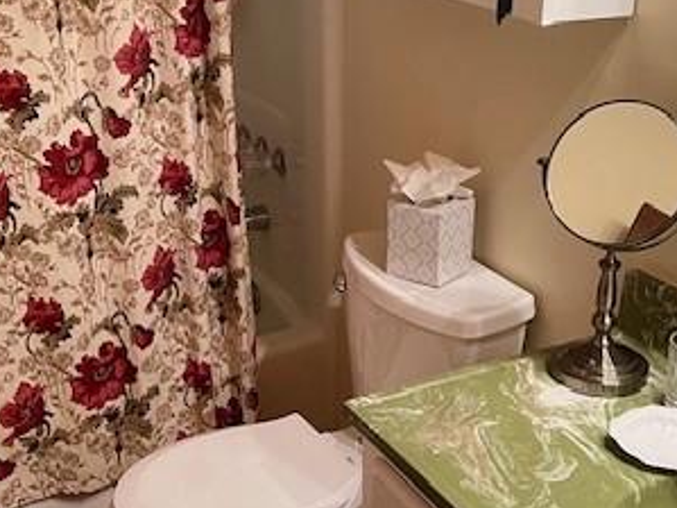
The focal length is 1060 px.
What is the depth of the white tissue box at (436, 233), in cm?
175.5
